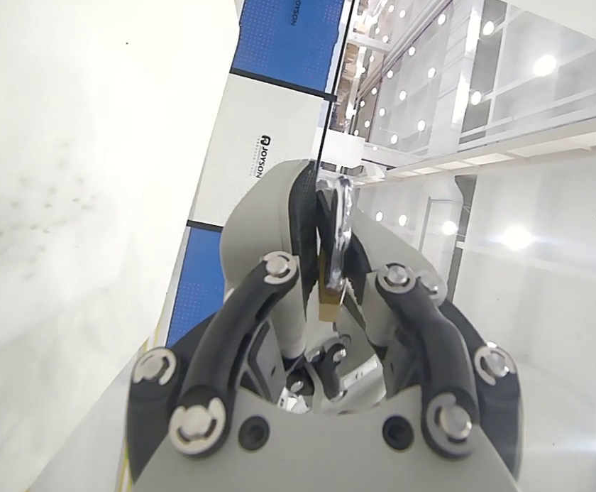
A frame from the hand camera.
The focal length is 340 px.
(1) The spot at pixel (394, 416) is how far from the camera?
Solution: around 6.7 cm
(2) Is the spot at pixel (236, 35) more remote from the camera than the spot at pixel (103, 243)?
Solution: yep
(3) Which is more close to camera, the spot at pixel (19, 177) or the spot at pixel (355, 55)?
Solution: the spot at pixel (19, 177)
(4) How much farther from the viewer is the spot at pixel (472, 285) than the spot at pixel (468, 340)?
Solution: around 567.9 cm
(5) Calculate the distance from the spot at pixel (19, 177) to the spot at pixel (236, 35).
Solution: around 53.6 cm
(6) Checking: how far is the spot at pixel (355, 55) from the spot at pixel (468, 340)?
Solution: around 830.0 cm
